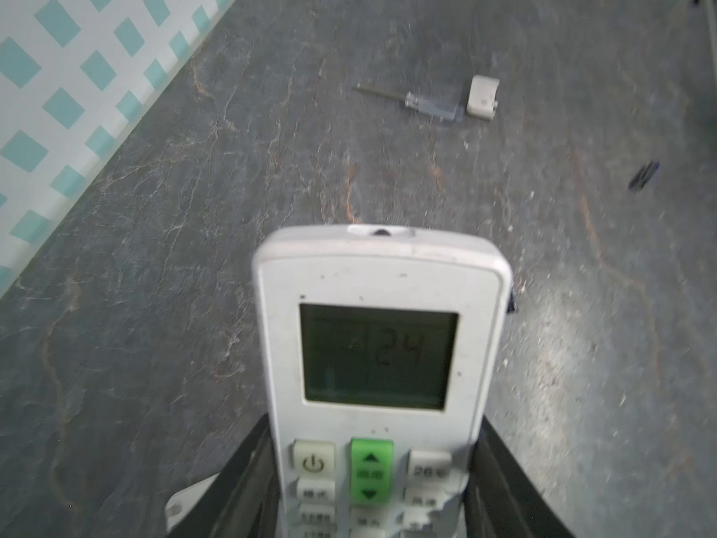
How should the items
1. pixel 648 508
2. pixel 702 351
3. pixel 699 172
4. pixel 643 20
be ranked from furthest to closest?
1. pixel 643 20
2. pixel 699 172
3. pixel 702 351
4. pixel 648 508

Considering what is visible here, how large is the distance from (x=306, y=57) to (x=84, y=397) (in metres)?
0.44

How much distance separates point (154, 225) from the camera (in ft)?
1.10

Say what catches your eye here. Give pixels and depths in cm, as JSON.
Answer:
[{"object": "white remote control", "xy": [379, 354], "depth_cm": 6.8}]

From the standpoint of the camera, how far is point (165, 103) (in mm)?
394

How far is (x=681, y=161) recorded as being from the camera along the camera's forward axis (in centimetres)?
34.2

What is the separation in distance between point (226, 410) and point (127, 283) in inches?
6.32

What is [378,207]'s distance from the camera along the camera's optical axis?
0.33 m

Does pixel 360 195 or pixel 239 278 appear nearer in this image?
pixel 239 278

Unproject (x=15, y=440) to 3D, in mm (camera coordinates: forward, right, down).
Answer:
(269, -288, 135)

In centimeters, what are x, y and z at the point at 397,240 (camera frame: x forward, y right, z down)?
(6.2, 0.8, -0.5)

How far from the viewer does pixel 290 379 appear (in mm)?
72

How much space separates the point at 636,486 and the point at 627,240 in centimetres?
21.6

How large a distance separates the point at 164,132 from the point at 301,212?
0.21 metres

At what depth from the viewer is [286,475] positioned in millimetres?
84

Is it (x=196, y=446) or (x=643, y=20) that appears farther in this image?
(x=643, y=20)

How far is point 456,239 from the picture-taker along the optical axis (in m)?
0.06

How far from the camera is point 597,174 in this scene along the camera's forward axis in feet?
1.11
